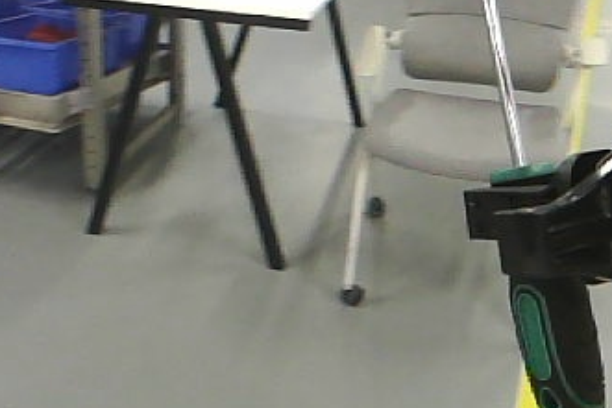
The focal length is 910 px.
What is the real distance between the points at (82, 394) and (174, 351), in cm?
22.9
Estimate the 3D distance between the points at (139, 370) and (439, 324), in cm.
71.5
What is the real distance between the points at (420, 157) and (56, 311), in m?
0.963
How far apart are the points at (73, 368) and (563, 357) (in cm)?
183.0
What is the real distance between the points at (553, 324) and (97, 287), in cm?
201.2
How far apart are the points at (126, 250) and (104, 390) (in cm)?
56.9
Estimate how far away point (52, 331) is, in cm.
221.2
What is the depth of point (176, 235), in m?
2.610
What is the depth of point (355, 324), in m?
2.256
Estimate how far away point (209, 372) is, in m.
2.024
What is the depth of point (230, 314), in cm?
220.0
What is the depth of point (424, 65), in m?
2.403
